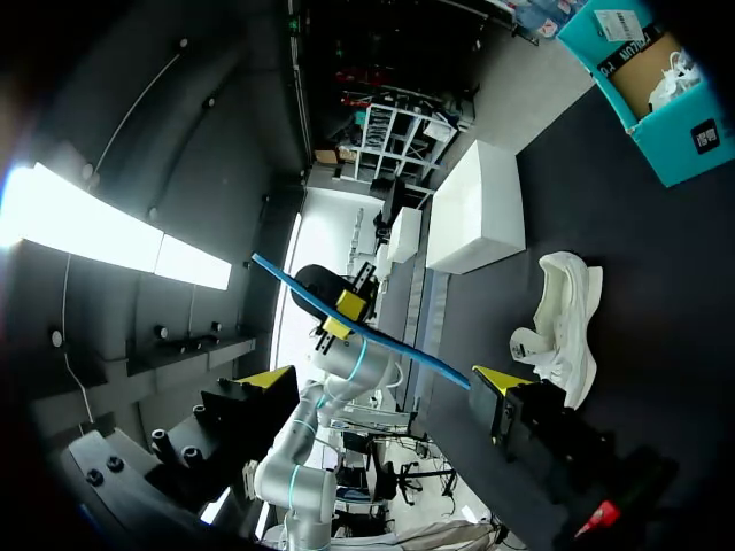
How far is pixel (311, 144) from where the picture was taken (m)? Around 4.337 metres.
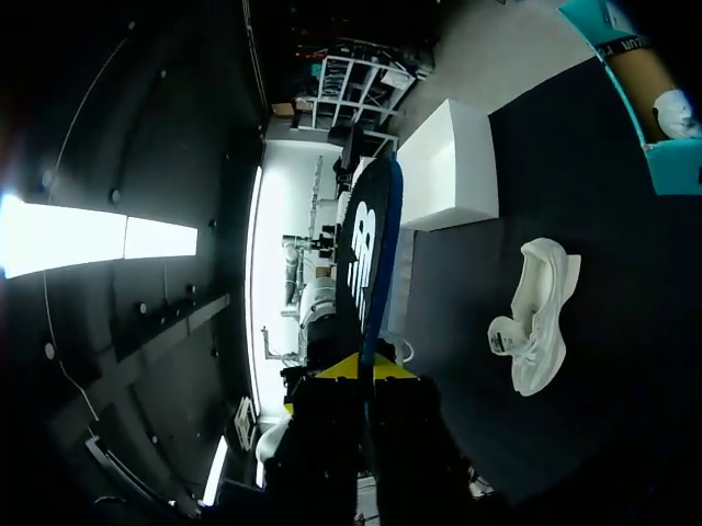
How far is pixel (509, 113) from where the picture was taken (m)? Around 0.398 metres.
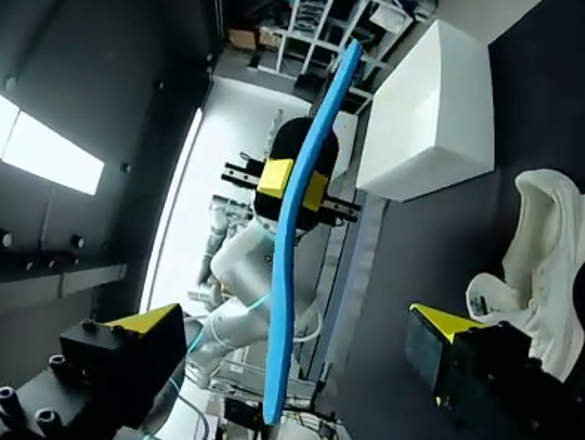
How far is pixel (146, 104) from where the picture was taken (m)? Around 4.375 metres.
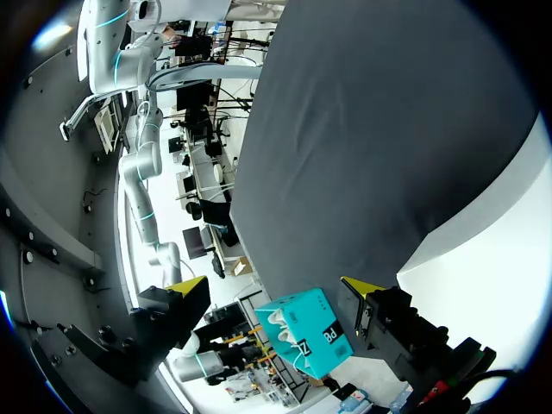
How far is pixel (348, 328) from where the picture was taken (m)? Around 0.452 metres.
